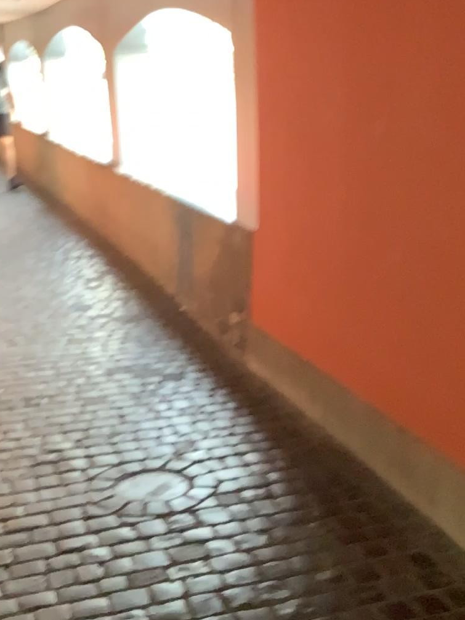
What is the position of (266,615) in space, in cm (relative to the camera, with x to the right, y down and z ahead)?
(9, 79, 256)

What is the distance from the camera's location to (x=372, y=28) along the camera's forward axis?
10.4ft

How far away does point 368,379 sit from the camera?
3478 millimetres

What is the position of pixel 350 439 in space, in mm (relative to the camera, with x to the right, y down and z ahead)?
(424, 469, 3562)

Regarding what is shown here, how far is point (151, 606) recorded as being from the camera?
2.61 m

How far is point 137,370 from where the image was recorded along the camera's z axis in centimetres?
450

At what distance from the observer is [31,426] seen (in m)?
3.85

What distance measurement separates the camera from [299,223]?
3.98 m

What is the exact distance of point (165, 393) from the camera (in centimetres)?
418

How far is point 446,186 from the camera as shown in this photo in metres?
2.84

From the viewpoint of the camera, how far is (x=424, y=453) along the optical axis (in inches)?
124
